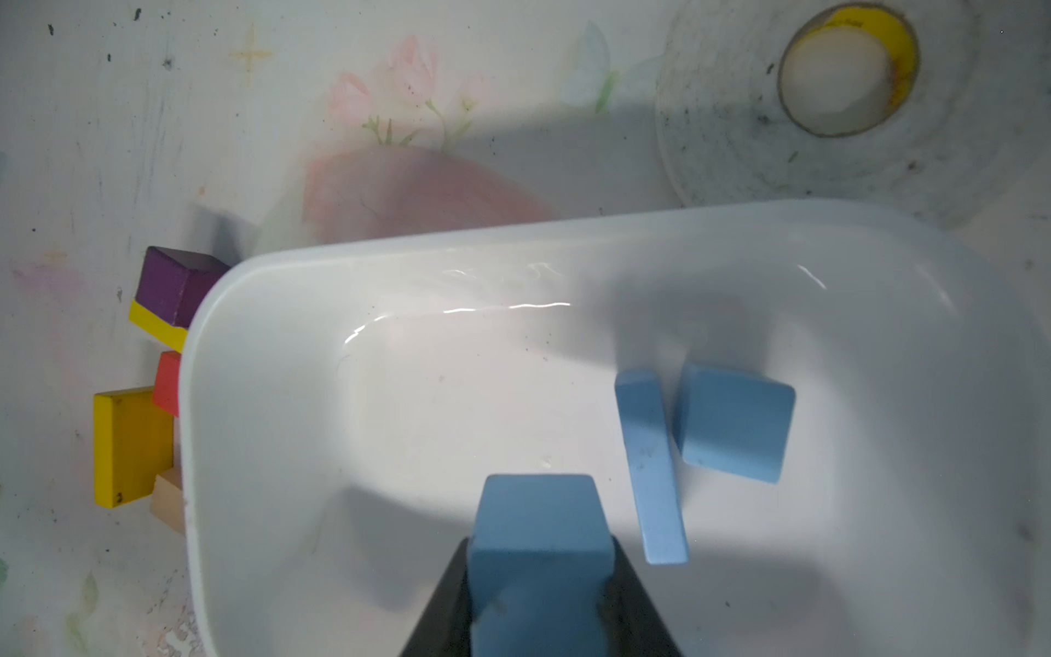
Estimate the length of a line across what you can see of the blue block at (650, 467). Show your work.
True span ≈ 1.4 cm
Edges: (629, 471), (672, 464)
Apparent span = √((672 − 629)² + (471 − 464)²) = 44 px
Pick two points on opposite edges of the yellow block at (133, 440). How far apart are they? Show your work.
True span ≈ 6.0 cm
Edges: (133, 389), (134, 499)
Apparent span = √((134 − 133)² + (499 − 389)²) = 110 px
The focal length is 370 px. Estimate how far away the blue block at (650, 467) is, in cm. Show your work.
Distance from the camera = focal length × true span ÷ apparent span = 370 × 1.4 ÷ 44 = 11.8 cm
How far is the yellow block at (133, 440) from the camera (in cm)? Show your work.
Distance from the camera = focal length × true span ÷ apparent span = 370 × 6.0 ÷ 110 = 20.2 cm
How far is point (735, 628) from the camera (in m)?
0.149
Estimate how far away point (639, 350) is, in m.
0.153
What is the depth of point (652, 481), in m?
0.125
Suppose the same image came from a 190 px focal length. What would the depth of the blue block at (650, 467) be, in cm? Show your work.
Distance from the camera = focal length × true span ÷ apparent span = 190 × 1.4 ÷ 44 = 6.0 cm
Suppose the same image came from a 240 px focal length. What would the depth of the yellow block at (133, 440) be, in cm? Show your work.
Distance from the camera = focal length × true span ÷ apparent span = 240 × 6.0 ÷ 110 = 13.1 cm
